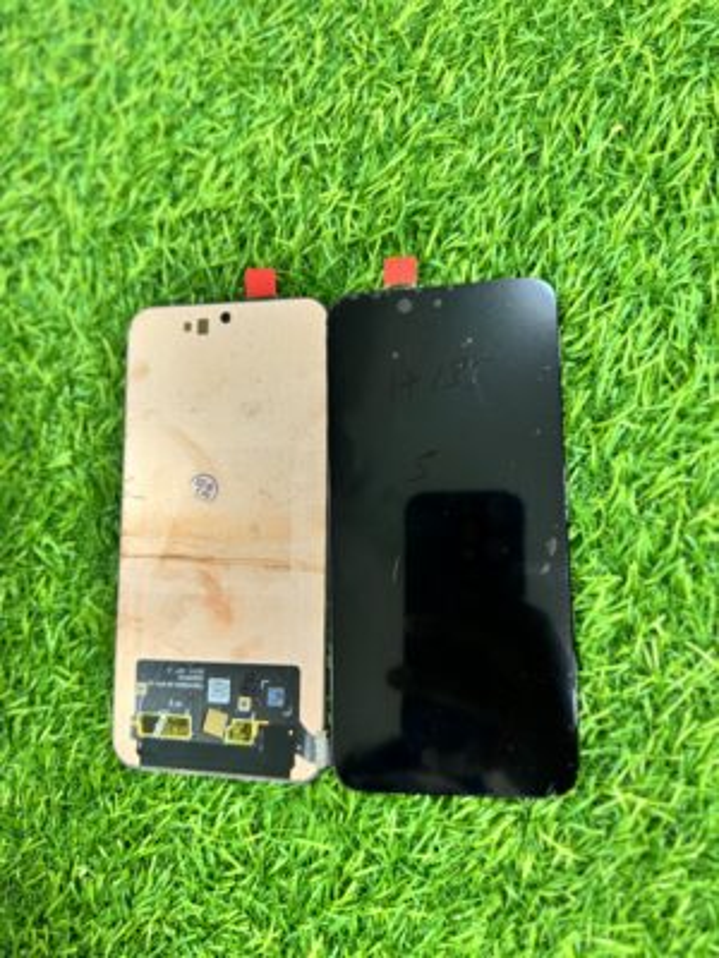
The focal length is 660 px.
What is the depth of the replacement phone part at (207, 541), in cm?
22.3
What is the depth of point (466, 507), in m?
0.207
